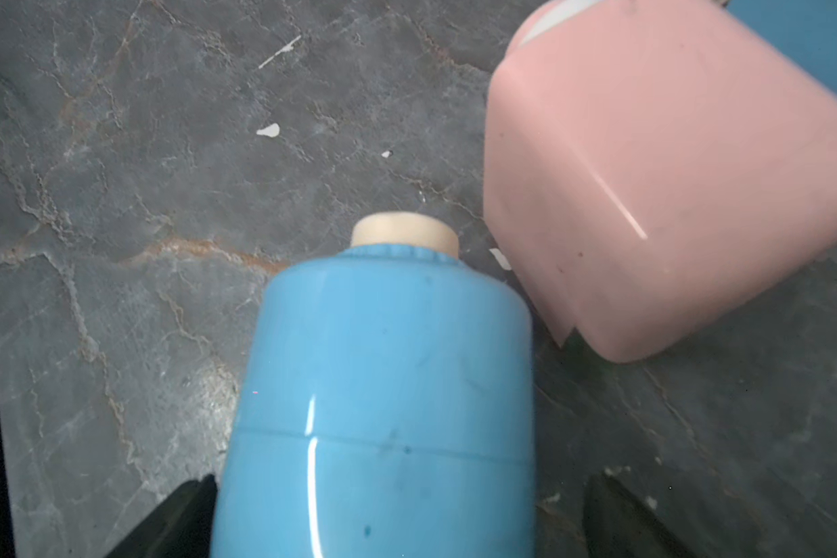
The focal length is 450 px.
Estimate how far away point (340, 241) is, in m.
0.18
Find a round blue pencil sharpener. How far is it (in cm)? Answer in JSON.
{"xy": [376, 399], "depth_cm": 6.8}
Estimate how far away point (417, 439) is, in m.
0.07
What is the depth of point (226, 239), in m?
0.18
